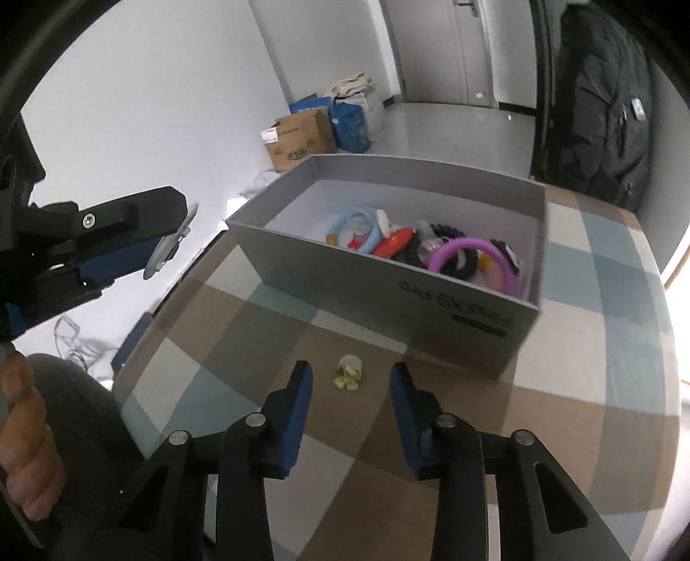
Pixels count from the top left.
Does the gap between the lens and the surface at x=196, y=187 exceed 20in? Yes.
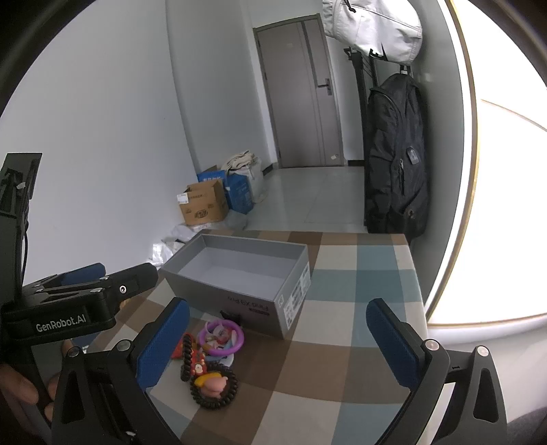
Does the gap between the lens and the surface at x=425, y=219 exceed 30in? No.
